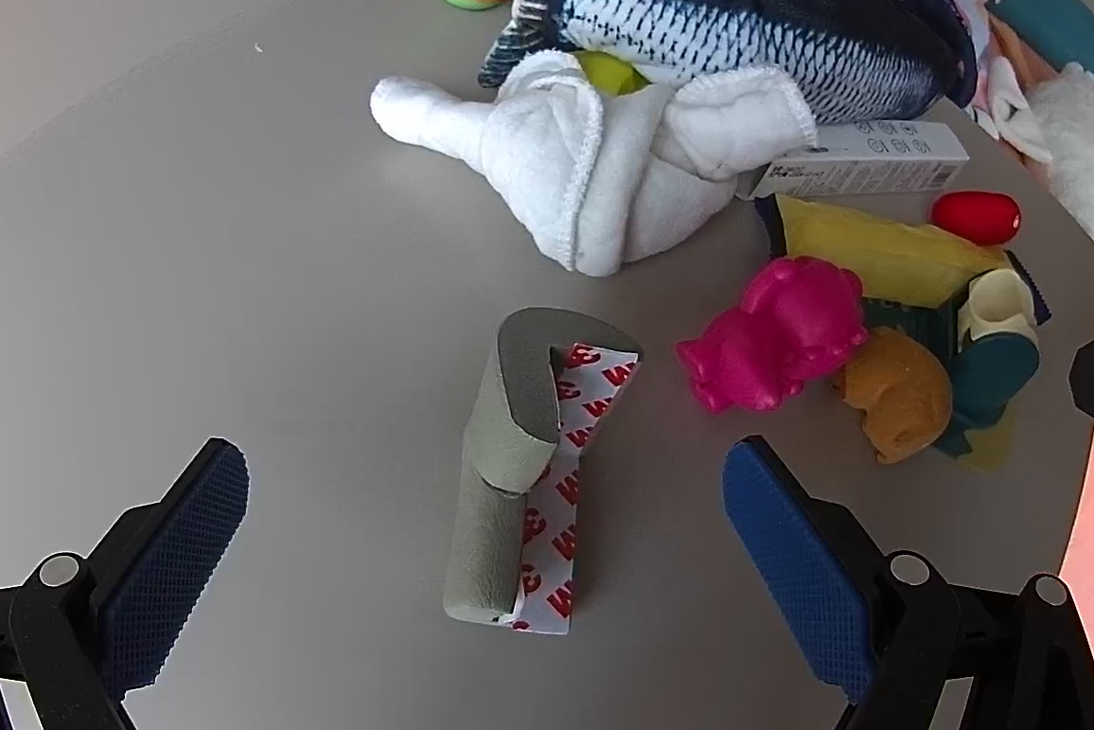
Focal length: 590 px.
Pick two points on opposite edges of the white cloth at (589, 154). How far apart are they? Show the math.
Actual span: about 5.7 cm
Endpoints: (581, 272), (595, 88)
Span in pixels = sqrt((595 - 581)^2 + (272 - 88)^2) = 185 px
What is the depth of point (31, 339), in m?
0.175
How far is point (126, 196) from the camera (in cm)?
21.3
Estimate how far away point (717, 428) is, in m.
0.172
